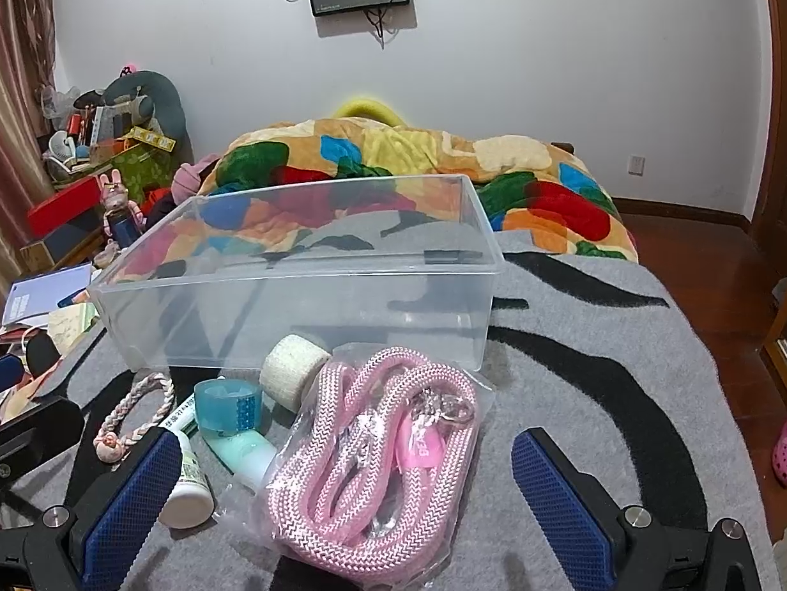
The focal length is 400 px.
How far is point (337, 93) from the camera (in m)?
1.543
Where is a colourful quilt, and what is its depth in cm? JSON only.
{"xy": [534, 187], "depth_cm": 63.7}
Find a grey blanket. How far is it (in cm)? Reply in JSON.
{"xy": [595, 357], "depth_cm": 21.1}
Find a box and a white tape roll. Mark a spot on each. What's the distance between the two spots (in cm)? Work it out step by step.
Box: at (311, 274), depth ≈ 19.9 cm
White tape roll: at (293, 361), depth ≈ 20.0 cm
Gap across the image ≈ 4.5 cm
Depth gap = 20.0 − 19.9 = 0.1 cm
Distance = √(gap across the image² + depth gap²) = √(4.5² + 0.1²) = 4.5 cm
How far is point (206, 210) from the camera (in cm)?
35.2
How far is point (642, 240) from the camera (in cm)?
137.5
